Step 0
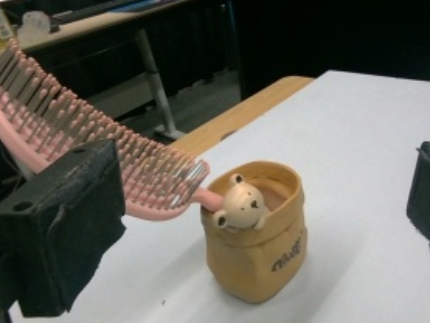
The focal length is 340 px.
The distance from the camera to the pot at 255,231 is 0.216 metres.
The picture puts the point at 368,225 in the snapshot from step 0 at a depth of 0.292 metres.
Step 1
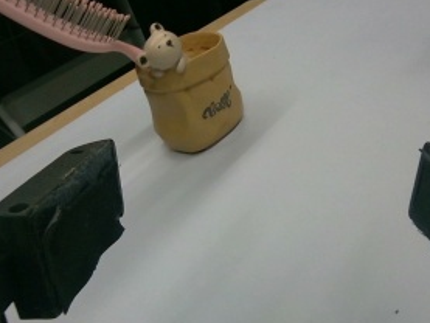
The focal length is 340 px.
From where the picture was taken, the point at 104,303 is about 0.204 metres away.
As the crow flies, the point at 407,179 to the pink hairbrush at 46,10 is 0.250 metres.
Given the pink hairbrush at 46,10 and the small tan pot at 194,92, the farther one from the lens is the small tan pot.
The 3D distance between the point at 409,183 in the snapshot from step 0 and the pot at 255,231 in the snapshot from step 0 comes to 0.205 metres.
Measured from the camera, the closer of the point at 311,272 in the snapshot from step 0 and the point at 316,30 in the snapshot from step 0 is the point at 311,272 in the snapshot from step 0.
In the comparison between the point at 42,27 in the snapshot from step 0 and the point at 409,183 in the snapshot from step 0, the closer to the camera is the point at 409,183 in the snapshot from step 0.
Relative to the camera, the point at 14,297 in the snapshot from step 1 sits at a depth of 0.071 metres.
